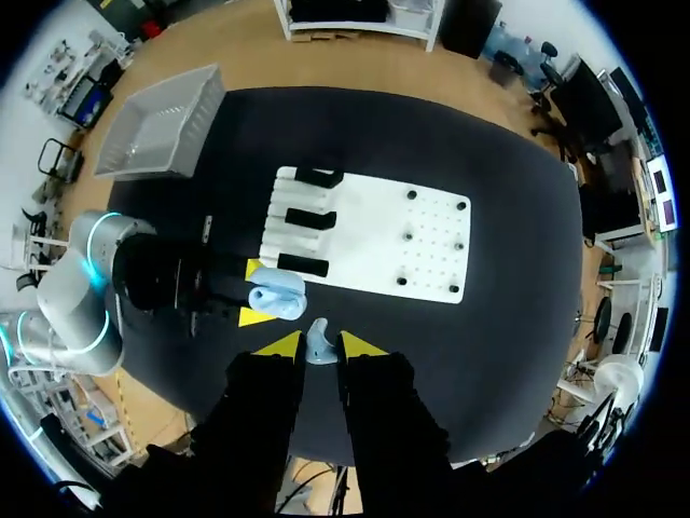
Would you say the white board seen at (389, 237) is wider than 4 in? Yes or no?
yes
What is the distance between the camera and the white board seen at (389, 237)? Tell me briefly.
Looking through the camera, the white board seen at (389, 237) is about 301 mm away.
